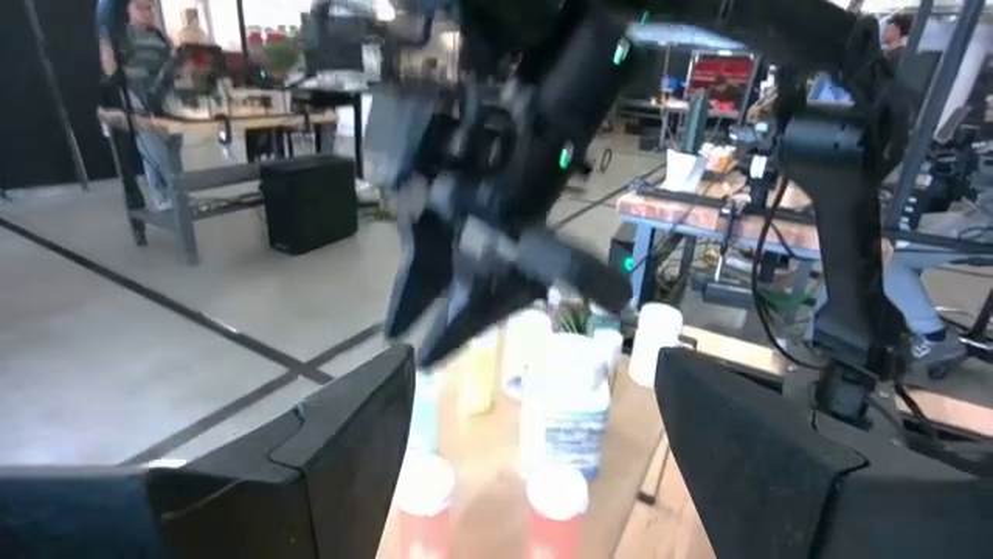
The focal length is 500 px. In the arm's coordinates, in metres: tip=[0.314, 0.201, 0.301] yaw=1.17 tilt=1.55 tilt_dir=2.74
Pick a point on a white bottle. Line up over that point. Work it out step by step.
White bottle: at (567, 388)
Going straight down, the gripper lands: below the image
Offset right in the image: about 0.033 m
Offset up in the image: about 0.149 m
Image right, in the arm's axes = (cos(yaw), sin(yaw)) = (cos(1.17), sin(1.17)) = (0.390, 0.921)
Image up, in the arm's axes = (-sin(yaw), cos(yaw)) = (-0.921, 0.390)
Move = offset right * image right + offset up * image up = 0.033 * (0.390, 0.921) + 0.149 * (-0.921, 0.390) = (-0.124, 0.089) m
New position = tip + move = (0.314, 0.201) + (-0.124, 0.089) = (0.190, 0.290) m
Distance to move = sqrt((-0.124)^2 + 0.089^2) = 0.153 m
Lined up before the move (within 0.02 m)? 0.153 >= 0.02, so no
